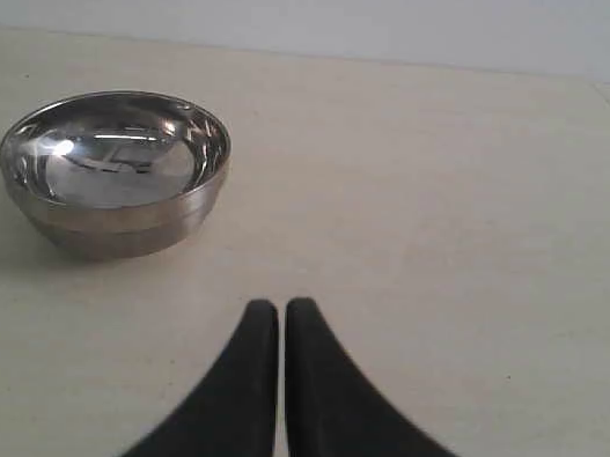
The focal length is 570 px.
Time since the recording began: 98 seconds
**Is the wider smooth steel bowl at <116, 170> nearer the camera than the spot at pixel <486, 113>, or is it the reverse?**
The wider smooth steel bowl at <116, 170>

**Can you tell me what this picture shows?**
A shiny metal bowl sits on a pale, otherwise bare surface, with two dark gripper fingers pointing in from the bottom edge.

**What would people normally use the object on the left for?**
It is normally used for holding, mixing or serving food.

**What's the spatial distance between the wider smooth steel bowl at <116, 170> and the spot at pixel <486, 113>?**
0.373 m

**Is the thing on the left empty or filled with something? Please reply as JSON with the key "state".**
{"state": "empty"}

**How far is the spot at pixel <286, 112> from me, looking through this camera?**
0.542 m

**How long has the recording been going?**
98 seconds

